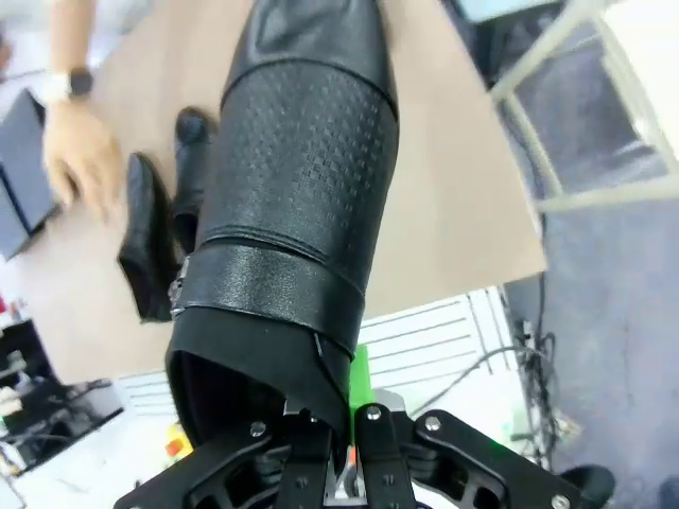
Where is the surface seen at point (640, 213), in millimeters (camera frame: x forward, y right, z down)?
(1066, 1077, -170)

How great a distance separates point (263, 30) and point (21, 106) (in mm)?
737

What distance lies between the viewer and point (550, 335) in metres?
1.253

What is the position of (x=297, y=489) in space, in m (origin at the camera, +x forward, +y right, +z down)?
(0.075, -0.009, 0.051)

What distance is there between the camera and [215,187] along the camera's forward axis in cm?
11.4

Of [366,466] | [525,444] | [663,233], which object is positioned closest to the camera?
[366,466]

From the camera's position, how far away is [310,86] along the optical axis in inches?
4.46

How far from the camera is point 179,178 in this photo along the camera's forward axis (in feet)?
1.612

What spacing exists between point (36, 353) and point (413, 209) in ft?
7.653

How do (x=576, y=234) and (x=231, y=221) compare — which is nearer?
(x=231, y=221)

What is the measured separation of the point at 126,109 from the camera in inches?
22.07

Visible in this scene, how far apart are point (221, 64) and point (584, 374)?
60.26 inches

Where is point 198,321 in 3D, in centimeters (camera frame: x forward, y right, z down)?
(9.8, -3.7, 1.6)

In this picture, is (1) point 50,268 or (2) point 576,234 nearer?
(1) point 50,268

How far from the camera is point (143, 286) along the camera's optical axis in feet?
1.737

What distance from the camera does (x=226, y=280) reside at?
0.098 metres

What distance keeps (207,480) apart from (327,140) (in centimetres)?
9.9

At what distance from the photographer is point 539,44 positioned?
2.282ft

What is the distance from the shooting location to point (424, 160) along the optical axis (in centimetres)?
42.9

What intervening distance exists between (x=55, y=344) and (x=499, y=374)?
105.4 cm

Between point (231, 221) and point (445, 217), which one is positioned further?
point (445, 217)

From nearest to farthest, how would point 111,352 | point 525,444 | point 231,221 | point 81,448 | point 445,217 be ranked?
point 231,221 < point 445,217 < point 525,444 < point 111,352 < point 81,448

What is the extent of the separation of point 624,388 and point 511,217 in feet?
4.430
